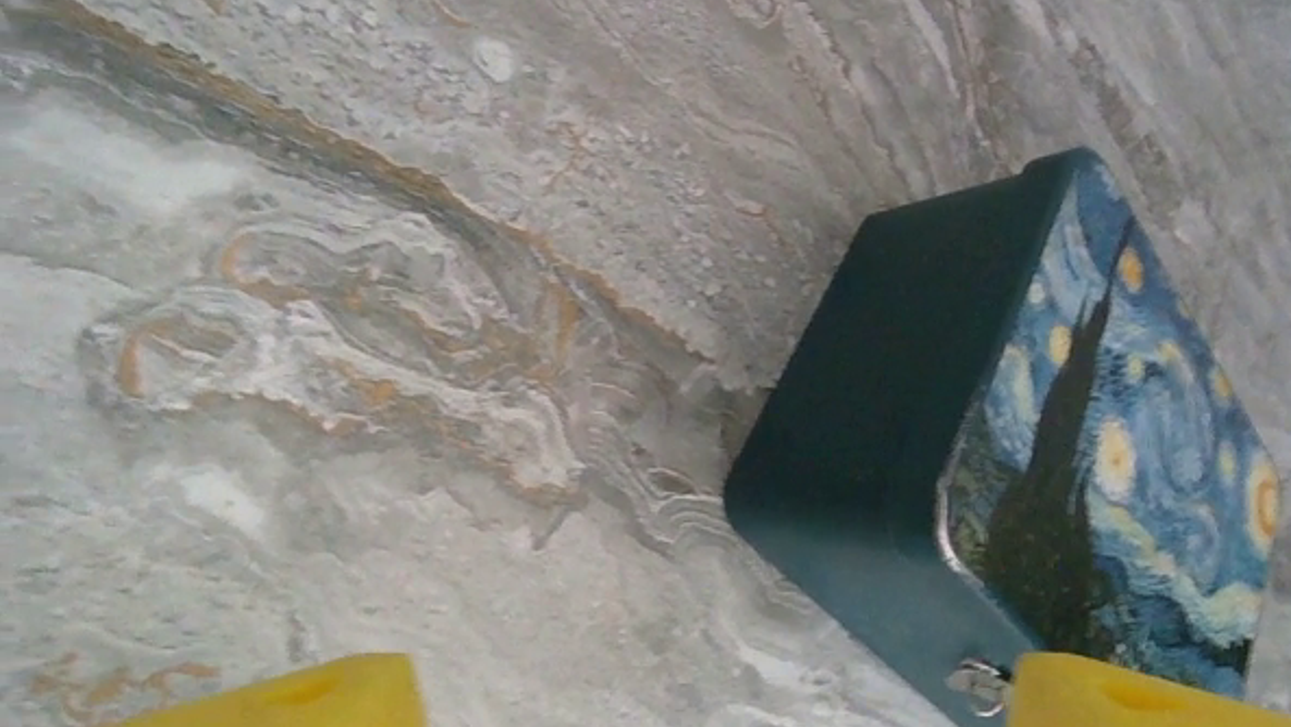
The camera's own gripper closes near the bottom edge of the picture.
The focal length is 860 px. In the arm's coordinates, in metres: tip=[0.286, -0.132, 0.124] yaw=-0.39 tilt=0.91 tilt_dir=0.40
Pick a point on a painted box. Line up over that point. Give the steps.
Painted box: pixel (1019, 423)
Spot straight below the gripper: (348, 600)
Error right in the image ≈ 0.123 m
Error up in the image ≈ 0.039 m
Image right, in the arm's axes = (cos(yaw), sin(yaw)) = (cos(-0.39), sin(-0.39)) = (0.925, -0.380)
Image up, in the arm's axes = (-sin(yaw), cos(yaw)) = (0.380, 0.925)
Move = error right × image right + error up × image up = 0.123 × (0.925, -0.380) + 0.039 × (0.380, 0.925) = (0.129, -0.011) m
Goal = tip + move = (0.286, -0.132) + (0.129, -0.011) = (0.415, -0.143) m
Distance to move = √(0.129² + (-0.011)²) = 0.129 m
Lined up before moving (within 0.02 m)? 0.129 ≥ 0.02, so no
